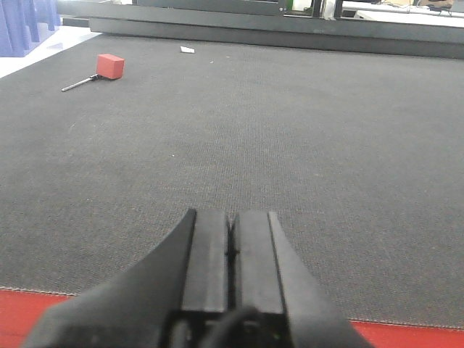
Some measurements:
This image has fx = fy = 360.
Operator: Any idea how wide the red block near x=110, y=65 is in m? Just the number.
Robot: 0.045
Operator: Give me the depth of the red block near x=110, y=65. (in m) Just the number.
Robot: 0.664
